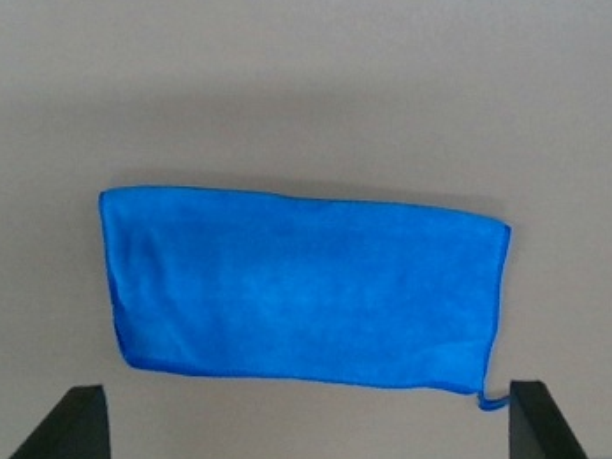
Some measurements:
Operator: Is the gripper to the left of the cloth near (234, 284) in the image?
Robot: no
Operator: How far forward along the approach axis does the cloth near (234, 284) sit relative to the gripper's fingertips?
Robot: 0.346 meters along the approach axis.
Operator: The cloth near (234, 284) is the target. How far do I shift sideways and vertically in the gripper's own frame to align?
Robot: The gripper should go 0.076 meters left and 0.085 meters down.
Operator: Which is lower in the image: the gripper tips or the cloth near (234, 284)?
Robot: In the image, the gripper tips appear lower than the cloth near (234, 284).
